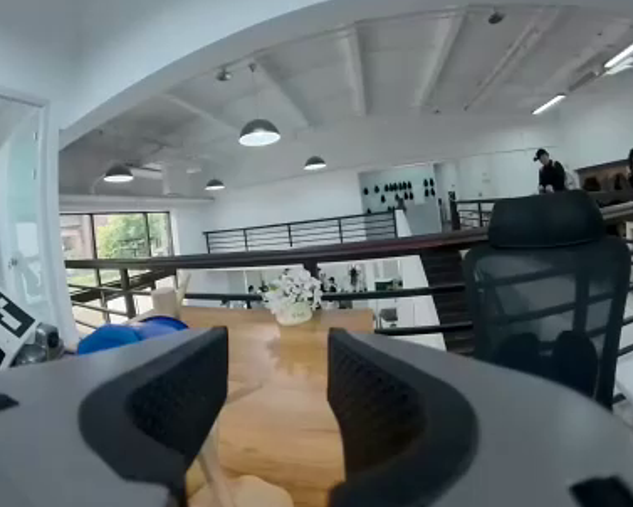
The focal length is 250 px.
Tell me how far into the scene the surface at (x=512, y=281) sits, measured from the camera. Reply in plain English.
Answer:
The distance from the camera to the surface at (x=512, y=281) comes out to 0.70 m.
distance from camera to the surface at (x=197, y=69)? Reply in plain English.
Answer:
The surface at (x=197, y=69) has a depth from the camera of 1.21 m.
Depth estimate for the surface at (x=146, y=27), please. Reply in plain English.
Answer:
The estimated depth of the surface at (x=146, y=27) from the camera is 1.08 m.
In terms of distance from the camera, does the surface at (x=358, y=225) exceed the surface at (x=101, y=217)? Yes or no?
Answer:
Yes
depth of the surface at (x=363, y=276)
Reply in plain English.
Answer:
The camera sees the surface at (x=363, y=276) at a depth of 7.29 m.
